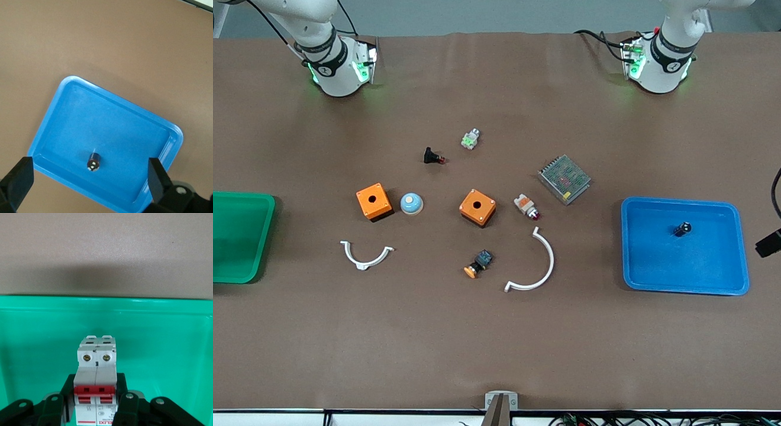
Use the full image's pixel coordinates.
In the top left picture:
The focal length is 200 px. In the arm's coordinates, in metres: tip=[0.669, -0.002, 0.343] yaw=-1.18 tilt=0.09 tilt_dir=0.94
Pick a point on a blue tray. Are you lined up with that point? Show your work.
Blue tray: pixel (111, 117)
Going straight down, the gripper lands at: (105, 116)
Gap right in the image ≈ 0.015 m
Gap up in the image ≈ -0.002 m
Image right, in the arm's axes = (cos(yaw), sin(yaw)) = (cos(-1.18), sin(-1.18)) = (0.381, -0.925)
Image up, in the arm's axes = (-sin(yaw), cos(yaw)) = (0.925, 0.381)
Move = gap right × image right + gap up × image up = 0.015 × (0.381, -0.925) + (-0.002) × (0.925, 0.381) = (0.004, -0.015) m
New position = tip + move = (0.669, -0.002) + (0.004, -0.015) = (0.673, -0.017) m
Length of the move = √(0.004² + (-0.015)²) = 0.016 m
Lined up (within 0.02 m)? 0.016 < 0.02, so yes
